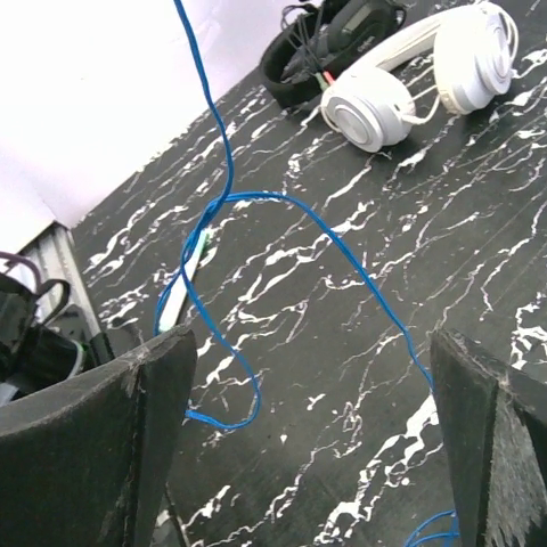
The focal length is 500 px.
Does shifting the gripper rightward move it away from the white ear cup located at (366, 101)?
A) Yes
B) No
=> B)
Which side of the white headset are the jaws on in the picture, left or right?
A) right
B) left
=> B)
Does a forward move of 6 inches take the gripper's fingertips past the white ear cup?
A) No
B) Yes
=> A)
